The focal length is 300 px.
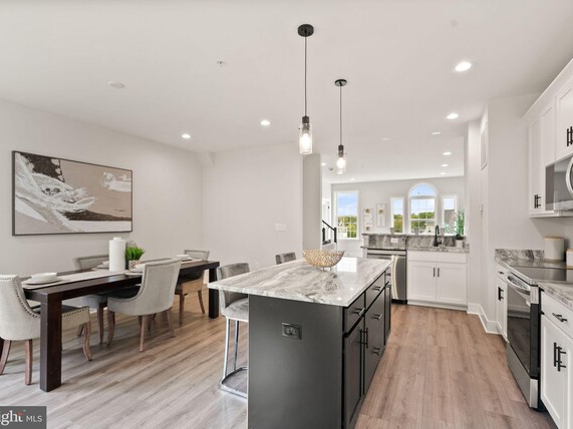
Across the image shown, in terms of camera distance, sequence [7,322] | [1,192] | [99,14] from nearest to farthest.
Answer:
[99,14]
[7,322]
[1,192]

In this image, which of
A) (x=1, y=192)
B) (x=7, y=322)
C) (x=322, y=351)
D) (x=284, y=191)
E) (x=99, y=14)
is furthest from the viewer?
(x=284, y=191)

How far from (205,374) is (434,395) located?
1.81 metres

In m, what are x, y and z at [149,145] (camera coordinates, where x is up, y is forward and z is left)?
(1.16, 5.14, 2.31)

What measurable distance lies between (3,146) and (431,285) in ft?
18.7

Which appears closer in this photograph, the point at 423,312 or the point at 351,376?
the point at 351,376

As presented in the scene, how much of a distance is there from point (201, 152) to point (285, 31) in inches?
169

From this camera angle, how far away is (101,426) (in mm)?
1900

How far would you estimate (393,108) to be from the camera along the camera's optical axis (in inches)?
141

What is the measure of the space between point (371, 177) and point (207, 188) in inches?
218

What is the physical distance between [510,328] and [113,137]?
539 centimetres

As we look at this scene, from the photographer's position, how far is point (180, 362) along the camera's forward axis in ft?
9.00

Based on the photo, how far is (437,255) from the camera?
4.32 metres

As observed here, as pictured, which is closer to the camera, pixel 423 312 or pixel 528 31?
pixel 528 31

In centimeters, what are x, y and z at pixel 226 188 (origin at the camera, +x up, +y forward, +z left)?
(51, 602, 119)

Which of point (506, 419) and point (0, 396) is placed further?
point (0, 396)

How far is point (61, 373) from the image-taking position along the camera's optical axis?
2.51 m

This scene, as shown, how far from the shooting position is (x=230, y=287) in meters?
1.83

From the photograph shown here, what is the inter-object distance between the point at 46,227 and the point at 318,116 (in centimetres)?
368

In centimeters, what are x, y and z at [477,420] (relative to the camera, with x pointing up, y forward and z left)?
(-134, 188, -124)

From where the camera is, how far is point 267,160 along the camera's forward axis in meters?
5.60

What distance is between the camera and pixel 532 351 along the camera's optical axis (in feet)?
6.40

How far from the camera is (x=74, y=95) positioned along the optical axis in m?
3.33
